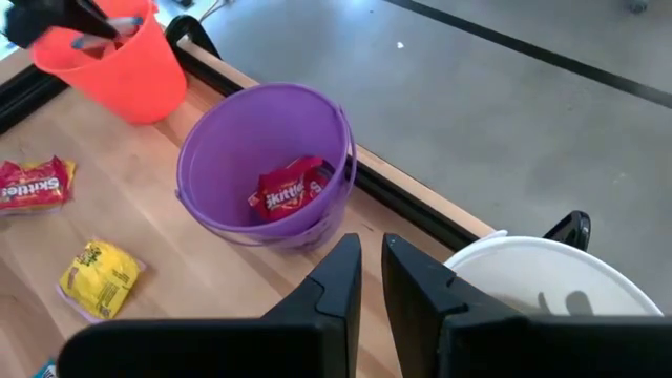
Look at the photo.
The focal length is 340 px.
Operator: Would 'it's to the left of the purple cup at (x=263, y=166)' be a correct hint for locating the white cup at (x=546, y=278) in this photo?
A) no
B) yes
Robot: A
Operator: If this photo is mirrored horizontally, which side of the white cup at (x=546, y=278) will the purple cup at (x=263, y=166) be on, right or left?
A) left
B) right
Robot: B
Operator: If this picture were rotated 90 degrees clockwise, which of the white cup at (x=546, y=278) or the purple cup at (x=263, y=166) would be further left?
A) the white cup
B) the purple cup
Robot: A
